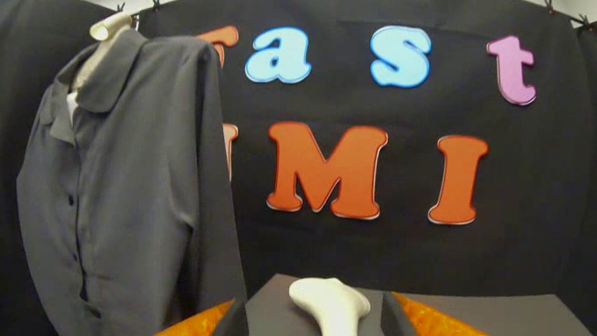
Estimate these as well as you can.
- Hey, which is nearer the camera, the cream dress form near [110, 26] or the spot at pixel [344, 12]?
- The cream dress form near [110, 26].
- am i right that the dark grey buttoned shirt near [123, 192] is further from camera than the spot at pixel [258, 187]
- No.
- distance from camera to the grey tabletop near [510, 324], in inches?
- 10.8 in.
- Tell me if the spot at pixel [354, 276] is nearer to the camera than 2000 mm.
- Yes.
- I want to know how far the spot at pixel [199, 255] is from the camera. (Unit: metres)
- 0.287 m.
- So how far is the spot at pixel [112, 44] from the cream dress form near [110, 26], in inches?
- 3.4 in.
